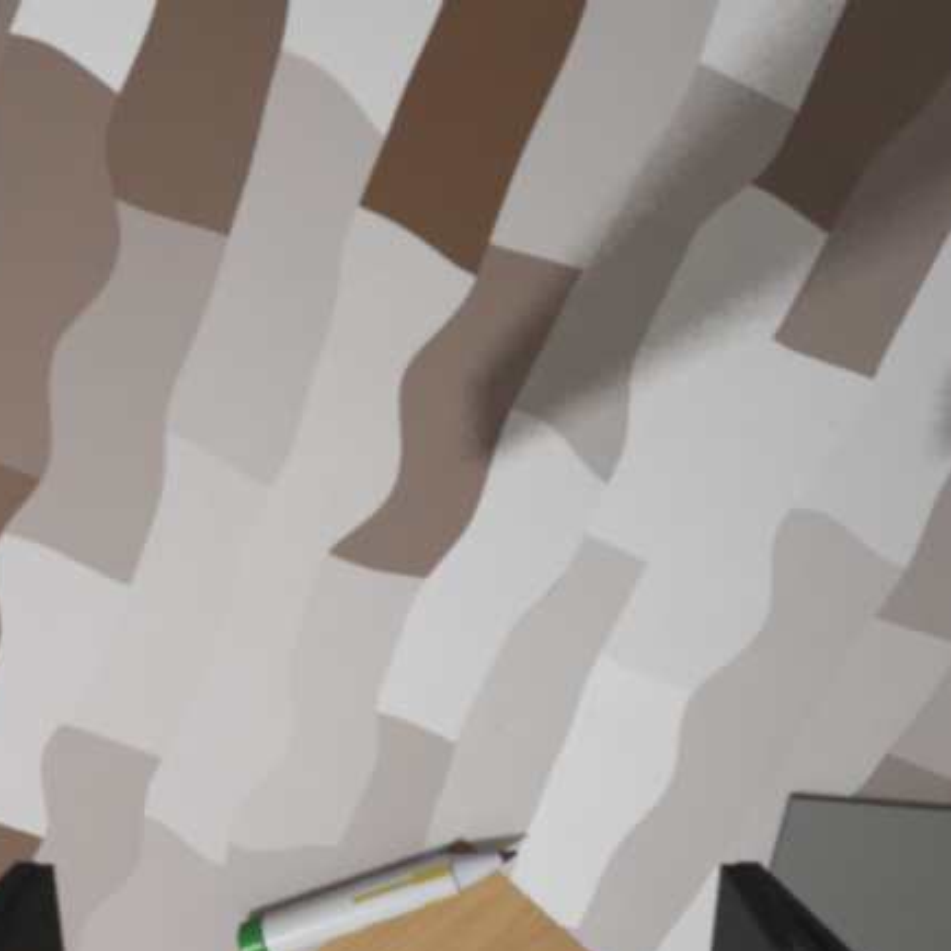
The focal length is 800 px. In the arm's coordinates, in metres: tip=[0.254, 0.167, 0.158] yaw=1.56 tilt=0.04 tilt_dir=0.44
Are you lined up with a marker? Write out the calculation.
Marker: pixel (364, 903)
Going straight down, the gripper lands at: (376, 597)
Offset right in the picture ~ -0.004 m
Offset up in the picture ~ -0.089 m
Picture right, in the arm's axes = (cos(yaw), sin(yaw)) = (cos(1.56), sin(1.56)) = (0.011, 1.000)
Picture up, in the arm's axes = (-sin(yaw), cos(yaw)) = (-1.000, 0.011)
Move = offset right * picture right + offset up * picture up = -0.004 * (0.011, 1.000) + (-0.089) * (-1.000, 0.011) = (0.089, -0.005) m
Target = tip + move = (0.254, 0.167) + (0.089, -0.005) = (0.343, 0.162) m
Length of the move = sqrt(0.089**2 + (-0.005)**2) = 0.089 m
Lined up (within 0.02 m)? 0.089 >= 0.02, so no
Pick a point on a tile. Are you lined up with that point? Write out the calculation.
Tile: pixel (938, 901)
Going straight down, the gripper lands at: (376, 597)
Offset right in the picture ~ 0.168 m
Offset up in the picture ~ -0.098 m
Picture right, in the arm's axes = (cos(yaw), sin(yaw)) = (cos(1.56), sin(1.56)) = (0.011, 1.000)
Picture up, in the arm's axes = (-sin(yaw), cos(yaw)) = (-1.000, 0.011)
Move = offset right * picture right + offset up * picture up = 0.168 * (0.011, 1.000) + (-0.098) * (-1.000, 0.011) = (0.100, 0.167) m
Target = tip + move = (0.254, 0.167) + (0.100, 0.167) = (0.354, 0.334) m
Length of the move = sqrt(0.100**2 + 0.167**2) = 0.195 m
Lined up (within 0.02 m)? 0.195 >= 0.02, so no
